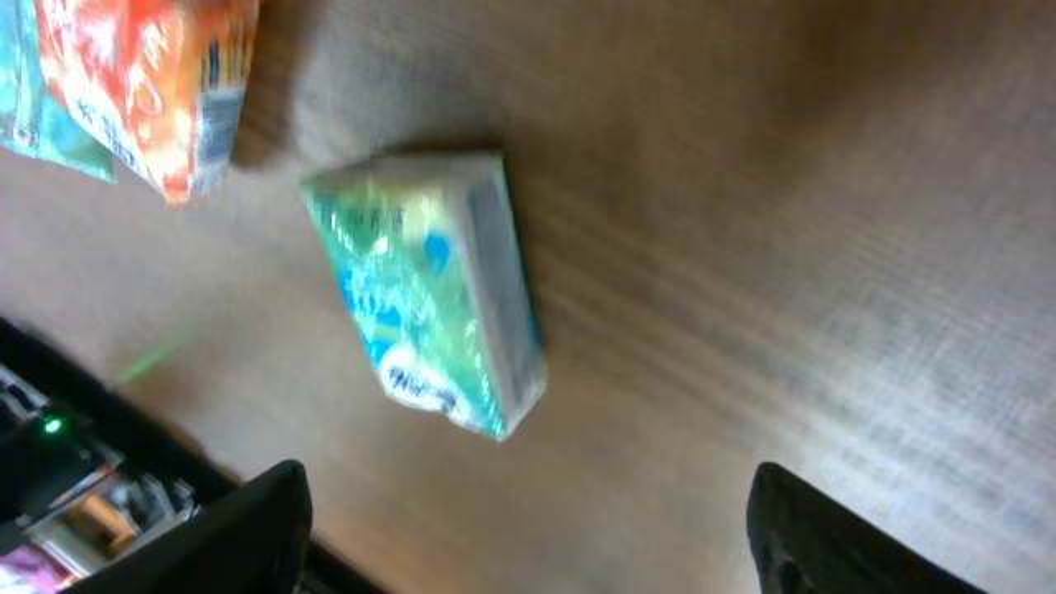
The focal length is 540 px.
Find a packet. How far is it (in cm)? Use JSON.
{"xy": [413, 216], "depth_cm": 11.8}
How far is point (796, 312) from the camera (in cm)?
12.0
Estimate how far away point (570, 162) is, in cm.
12.7
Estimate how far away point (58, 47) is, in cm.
15.1
